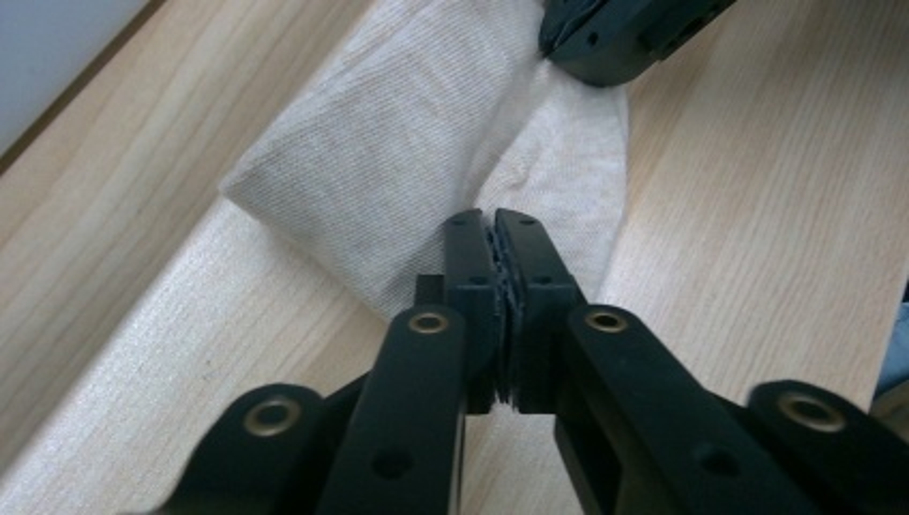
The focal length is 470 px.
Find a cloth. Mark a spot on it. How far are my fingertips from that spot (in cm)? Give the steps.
Where the fingertips would meet: at (475, 237), depth ≈ 10.8 cm
Cloth: at (440, 125), depth ≈ 8.8 cm
Forward = object depth - fingertip depth = 8.8 - 10.8 = -2.0 cm
Right of the fingertips ≈ -0.7 cm
Down from the fingertips ≈ -2.0 cm
Total distance = √(forward² + right² + down²) = √((-2.0)² + (-0.7)² + (-2.0)²) = 2.9 cm
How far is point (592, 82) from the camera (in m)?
0.111
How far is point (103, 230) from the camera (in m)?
0.110
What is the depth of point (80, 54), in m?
0.109
